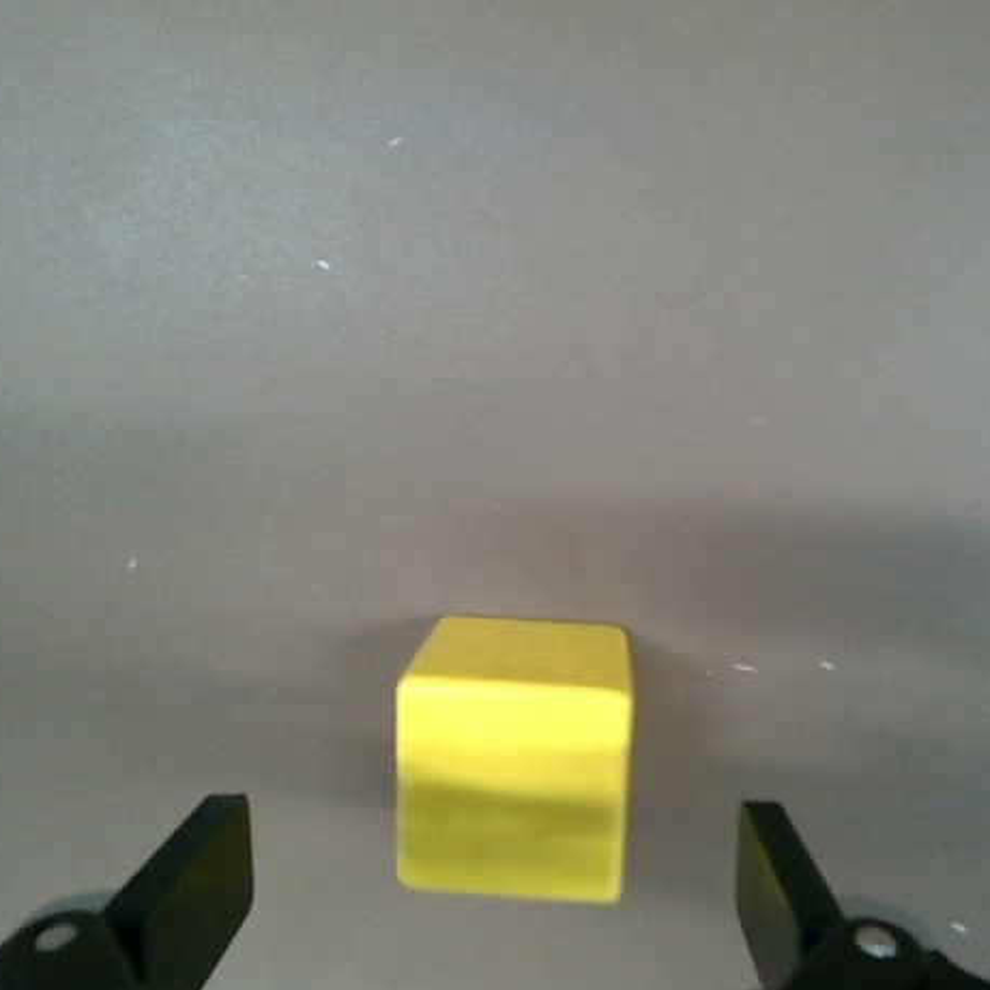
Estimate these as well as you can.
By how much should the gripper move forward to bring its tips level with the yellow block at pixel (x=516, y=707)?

0.013m

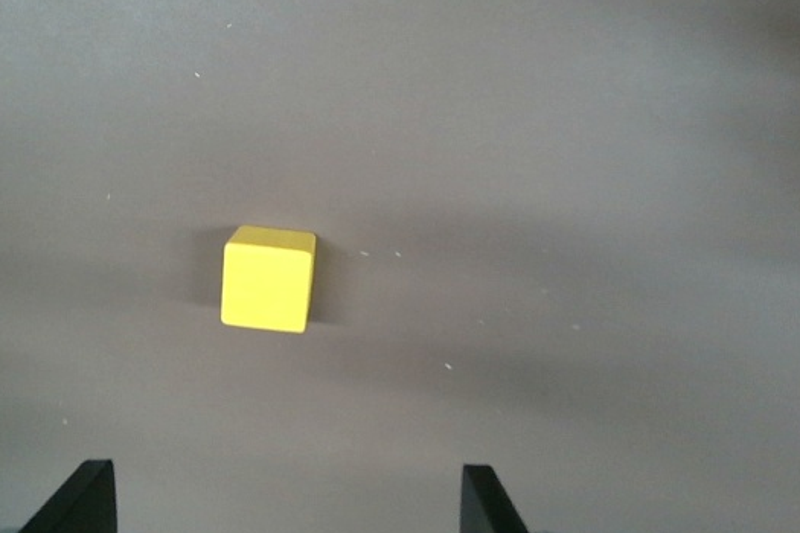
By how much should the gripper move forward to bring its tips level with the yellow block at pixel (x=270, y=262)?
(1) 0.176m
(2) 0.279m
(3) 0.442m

(1)

